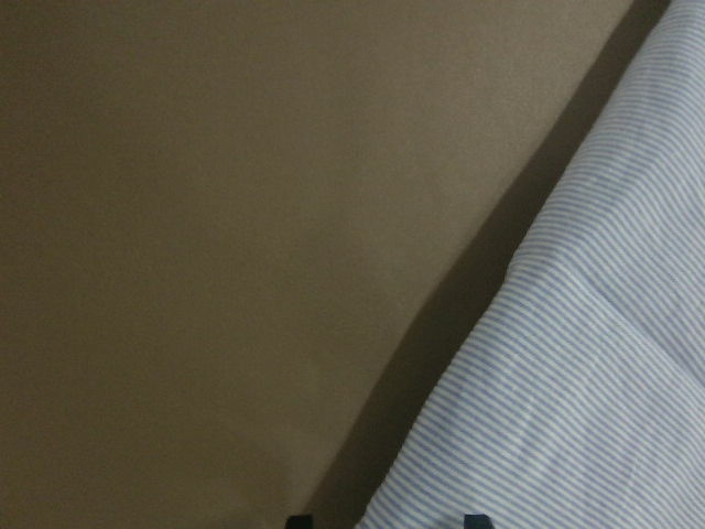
the spot at (x=553, y=234) z distance from camera - 0.173 m
depth difference (the spot at (x=682, y=330) farther than the spot at (x=257, y=406)) - 0.038 m
the spot at (x=438, y=486) depth (from camera) - 0.153 m
distance from camera to the spot at (x=274, y=44) - 0.153 m
depth at the spot at (x=132, y=473) - 0.142 m
